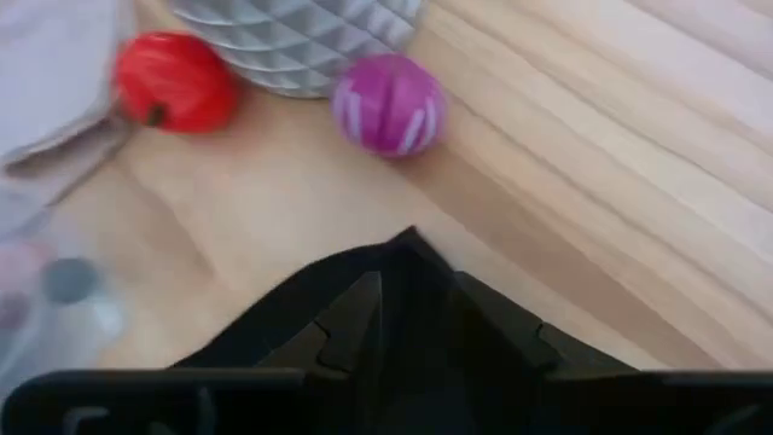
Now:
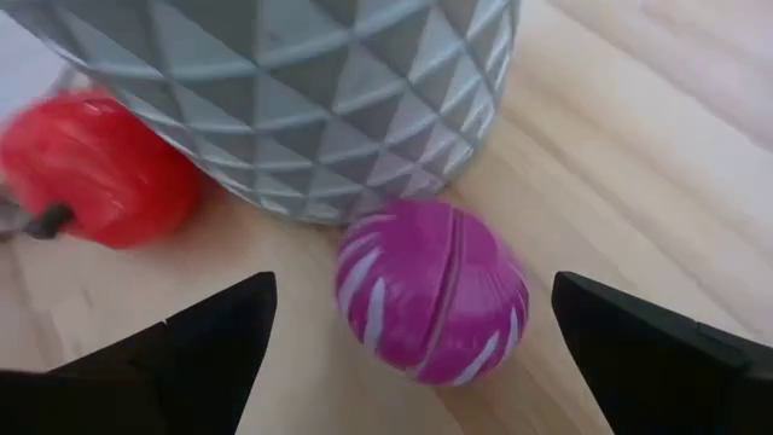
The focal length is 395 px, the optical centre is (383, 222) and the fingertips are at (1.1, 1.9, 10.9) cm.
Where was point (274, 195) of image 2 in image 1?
[288, 70]
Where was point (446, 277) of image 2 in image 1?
[391, 86]
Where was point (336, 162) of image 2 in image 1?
[320, 35]
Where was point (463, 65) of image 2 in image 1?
out of view
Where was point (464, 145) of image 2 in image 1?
[400, 21]
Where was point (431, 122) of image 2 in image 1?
[372, 2]
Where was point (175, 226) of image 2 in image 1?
[227, 119]
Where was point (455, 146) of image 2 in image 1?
[394, 21]
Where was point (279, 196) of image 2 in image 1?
[291, 71]
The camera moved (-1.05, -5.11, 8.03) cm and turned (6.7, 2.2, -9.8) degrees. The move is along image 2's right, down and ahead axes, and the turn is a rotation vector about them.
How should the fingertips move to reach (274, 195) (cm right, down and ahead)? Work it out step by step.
Match in image 1: (288, 70)
Lens distortion: small
Corrected for the turn = (288, 70) rotated by (-6.7, -2.2, 9.8) degrees = (299, 105)
Parallax in y = 105 - 195 = -90 px
Pixels from centre = 105 - 222 = -117 px
Depth = (focal length × move down - pixels from centre × move ahead) / parallax = (395 × (-5.11) - (-117) × 8.03) / (-90) = (-2018.45 - (-939.51)) / (-90) = -1078.94 / (-90) = 12.0 cm
Right of the camera = (x - centre x) × depth / focal length = (274 - 383) × 12.0 / 395 = -3.3 cm
Down from the camera = (y - centre y) × depth / focal length = (195 - 222) × 12.0 / 395 = -0.8 cm
From the fingertips = (right, down, depth) - fingertips = (-3.3, -0.8, 12.0) - (1.1, 1.9, 10.9) = (-4.4, -2.7, 1.1) cm
Between the fingers? no
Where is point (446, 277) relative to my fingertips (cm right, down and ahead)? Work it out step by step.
Match in image 1: (391, 86)
Lens distortion: small
Corrected for the turn = (391, 86) rotated by (-6.7, -2.2, 9.8) degrees = (394, 138)
Parallax in y = 138 - 277 = -139 px
Pixels from centre = 138 - 222 = -84 px
Depth = (focal length × move down - pixels from centre × move ahead) / parallax = (395 × (-5.11) - (-84) × 8.03) / (-139) = (-2018.45 - (-674.52)) / (-139) = -1343.93 / (-139) = 9.7 cm
Right of the camera = (x - centre x) × depth / focal length = (446 - 383) × 9.7 / 395 = 1.5 cm
Down from the camera = (y - centre y) × depth / focal length = (277 - 222) × 9.7 / 395 = 1.4 cm
From the fingertips = (right, down, depth) - fingertips = (1.5, 1.4, 9.7) - (1.1, 1.9, 10.9) = (0.4, -0.5, -1.2) cm
Between the fingers? yes
